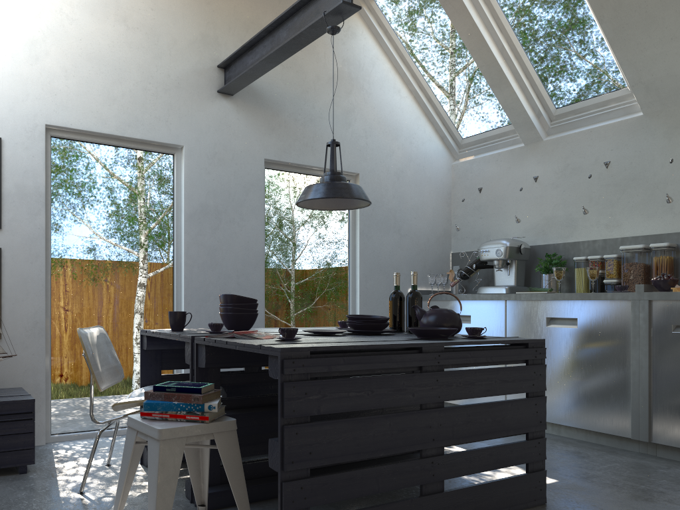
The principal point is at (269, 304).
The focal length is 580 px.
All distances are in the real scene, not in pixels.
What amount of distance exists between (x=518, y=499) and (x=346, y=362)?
120cm

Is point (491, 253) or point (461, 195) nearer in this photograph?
point (491, 253)

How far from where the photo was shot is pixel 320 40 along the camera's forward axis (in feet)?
16.3

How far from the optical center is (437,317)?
2900 millimetres

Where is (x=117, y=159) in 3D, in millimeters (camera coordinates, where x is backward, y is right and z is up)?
(-4185, -1073, 1044)

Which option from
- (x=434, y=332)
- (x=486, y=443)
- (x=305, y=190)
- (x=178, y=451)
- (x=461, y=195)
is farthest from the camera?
(x=461, y=195)

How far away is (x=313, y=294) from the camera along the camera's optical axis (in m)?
5.03

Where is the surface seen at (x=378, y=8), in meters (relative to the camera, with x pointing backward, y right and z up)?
(-5.14, 1.01, 2.62)

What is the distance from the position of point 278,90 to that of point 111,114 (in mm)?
1436

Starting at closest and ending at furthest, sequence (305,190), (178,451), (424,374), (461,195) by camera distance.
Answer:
(178,451)
(424,374)
(305,190)
(461,195)

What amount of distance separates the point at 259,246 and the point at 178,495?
2.33m

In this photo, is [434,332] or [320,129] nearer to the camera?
[434,332]

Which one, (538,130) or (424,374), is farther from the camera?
(538,130)

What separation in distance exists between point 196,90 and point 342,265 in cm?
191

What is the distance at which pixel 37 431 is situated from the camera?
12.5 feet

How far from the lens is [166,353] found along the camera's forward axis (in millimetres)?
3489

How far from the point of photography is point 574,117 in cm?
470

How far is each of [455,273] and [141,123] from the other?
3.23 meters

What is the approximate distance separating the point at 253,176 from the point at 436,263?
2134 mm

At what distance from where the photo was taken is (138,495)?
112 inches

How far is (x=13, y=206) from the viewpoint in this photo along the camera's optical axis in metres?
3.75

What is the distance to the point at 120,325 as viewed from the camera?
13.8 ft

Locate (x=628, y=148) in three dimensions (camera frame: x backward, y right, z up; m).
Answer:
(-4.32, 2.69, 1.16)
